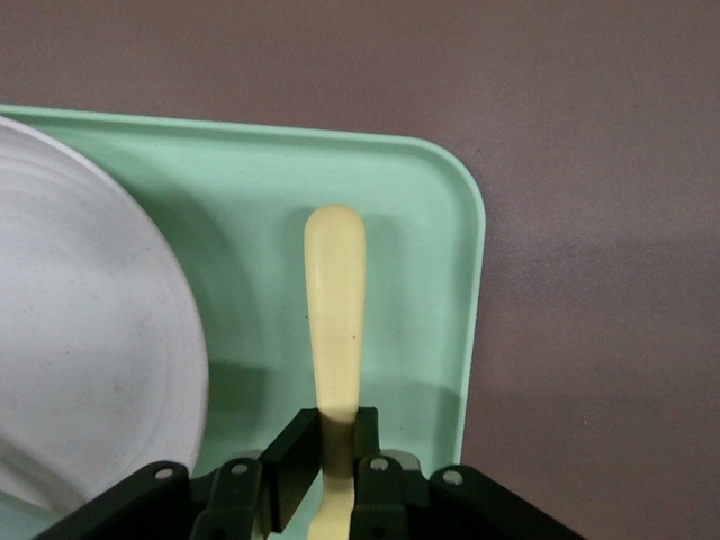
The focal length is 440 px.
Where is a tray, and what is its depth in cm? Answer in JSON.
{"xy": [231, 191], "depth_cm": 17.9}
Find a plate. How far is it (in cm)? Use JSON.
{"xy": [104, 359], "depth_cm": 18.5}
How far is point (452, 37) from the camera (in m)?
0.175
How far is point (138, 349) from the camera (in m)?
0.184
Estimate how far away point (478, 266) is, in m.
0.173
